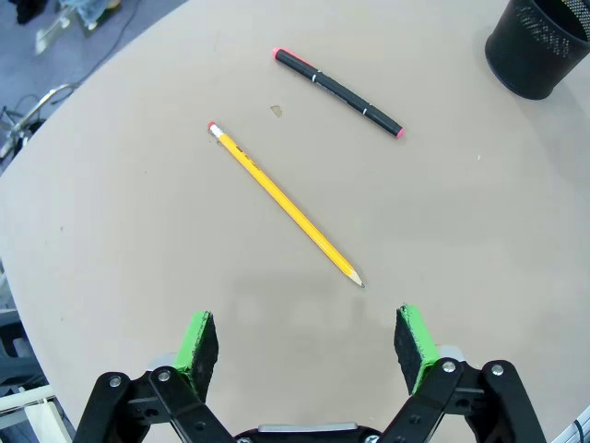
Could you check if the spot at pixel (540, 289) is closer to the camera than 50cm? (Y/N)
Y
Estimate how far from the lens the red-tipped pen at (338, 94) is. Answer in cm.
around 25.4cm
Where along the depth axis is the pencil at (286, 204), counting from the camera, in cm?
around 25.3cm
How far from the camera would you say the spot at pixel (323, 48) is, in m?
around 0.269m
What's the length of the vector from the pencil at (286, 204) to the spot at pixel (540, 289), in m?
around 0.222m
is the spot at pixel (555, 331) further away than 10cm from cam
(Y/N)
Y
